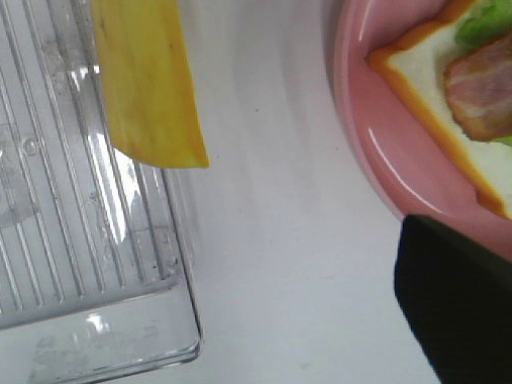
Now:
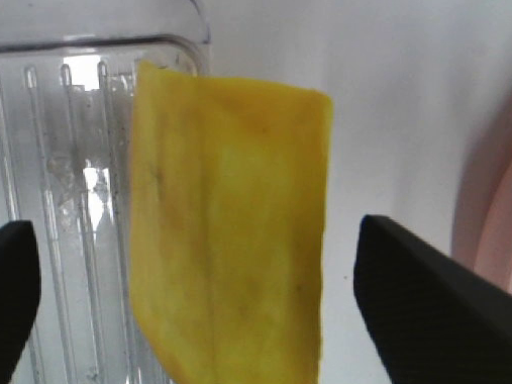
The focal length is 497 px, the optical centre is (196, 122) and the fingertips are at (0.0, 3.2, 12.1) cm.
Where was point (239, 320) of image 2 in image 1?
[150, 83]
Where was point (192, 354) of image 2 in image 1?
[136, 127]
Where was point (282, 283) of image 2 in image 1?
[163, 47]
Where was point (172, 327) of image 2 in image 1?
[125, 120]
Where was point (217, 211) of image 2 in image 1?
[128, 23]
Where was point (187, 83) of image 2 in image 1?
out of view
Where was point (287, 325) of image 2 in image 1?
[171, 71]
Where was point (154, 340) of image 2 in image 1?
[120, 139]
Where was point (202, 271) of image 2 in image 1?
[130, 67]
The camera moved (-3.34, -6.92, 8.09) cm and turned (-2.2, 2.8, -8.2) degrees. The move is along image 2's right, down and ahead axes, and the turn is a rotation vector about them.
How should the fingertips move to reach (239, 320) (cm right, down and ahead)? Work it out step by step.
In image 1: (150, 83)
Lens distortion: small
With the camera's turn undone = (150, 83) rotated by (2.2, -2.8, 8.2) degrees = (133, 56)
Shift in y = 56 - 320 = -264 px
Pixels from centre = 56 - 122 = -66 px
Depth = (focal length · move down - pixels from centre · move ahead) / shift = (497 · (-6.92) - (-66) · 8.09) / (-264) = (-3439.24 - (-533.94)) / (-264) = -2905.3 / (-264) = 11.0 cm
Right of the camera = (x - centre x) · depth / focal length = (239 - 196) · 11.0 / 497 = 1.0 cm
Down from the camera = (y - centre y) · depth / focal length = (320 - 122) · 11.0 / 497 = 4.4 cm
From the fingertips = (right, down, depth) - fingertips = (1.0, 4.4, 11.0) - (0.0, 3.2, 12.1) = (1.0, 1.2, -1.1) cm
Between the fingers? yes
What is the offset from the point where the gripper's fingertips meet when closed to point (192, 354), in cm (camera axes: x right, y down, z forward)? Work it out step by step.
In image 1: (136, 127)
Lens distortion: small
With the camera's turn undone = (136, 127) rotated by (2.2, -2.8, 8.2) degrees = (112, 98)
Shift in y = 98 - 354 = -256 px
Pixels from centre = 98 - 122 = -24 px
Depth = (focal length · move down - pixels from centre · move ahead) / shift = (497 · (-6.92) - (-24) · 8.09) / (-256) = (-3439.24 - (-194.16)) / (-256) = -3245.08 / (-256) = 12.7 cm
Right of the camera = (x - centre x) · depth / focal length = (192 - 196) · 12.7 / 497 = -0.1 cm
Down from the camera = (y - centre y) · depth / focal length = (354 - 122) · 12.7 / 497 = 5.9 cm
From the fingertips = (right, down, depth) - fingertips = (-0.1, 5.9, 12.7) - (0.0, 3.2, 12.1) = (-0.1, 2.7, 0.6) cm
Between the fingers? no
